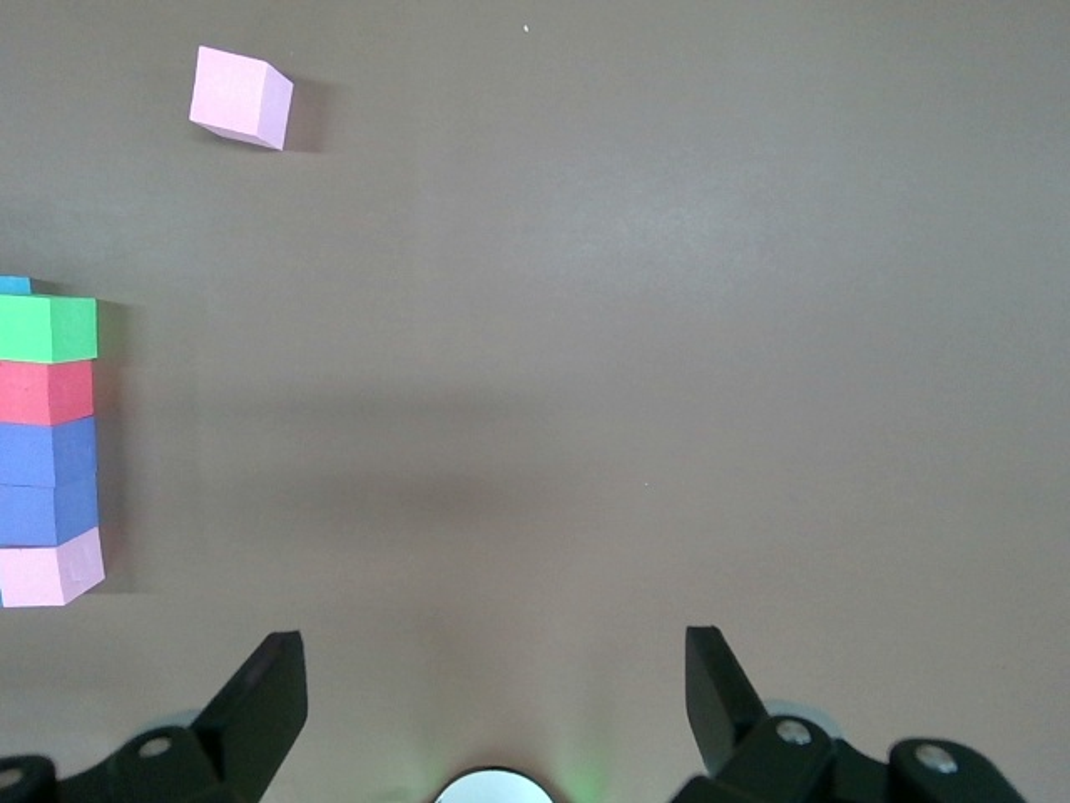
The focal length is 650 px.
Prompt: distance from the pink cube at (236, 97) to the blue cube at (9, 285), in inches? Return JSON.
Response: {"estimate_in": 10.7}

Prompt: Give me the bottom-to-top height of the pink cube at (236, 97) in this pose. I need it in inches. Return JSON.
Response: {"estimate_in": 2.4}

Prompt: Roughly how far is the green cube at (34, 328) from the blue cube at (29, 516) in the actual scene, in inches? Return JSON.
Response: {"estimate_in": 7.3}

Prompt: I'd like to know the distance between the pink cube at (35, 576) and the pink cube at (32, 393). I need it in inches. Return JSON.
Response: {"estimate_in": 7.1}

